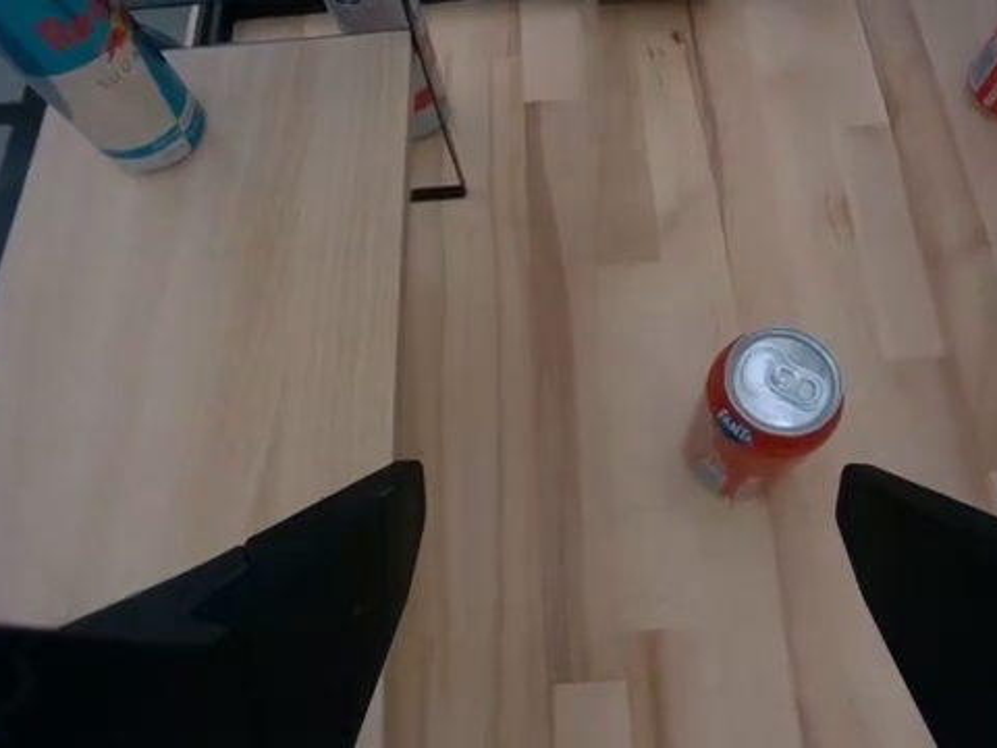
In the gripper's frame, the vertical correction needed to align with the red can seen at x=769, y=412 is 6.3 centimeters down.
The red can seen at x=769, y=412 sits 21.3 centimeters from the gripper's fingertips.
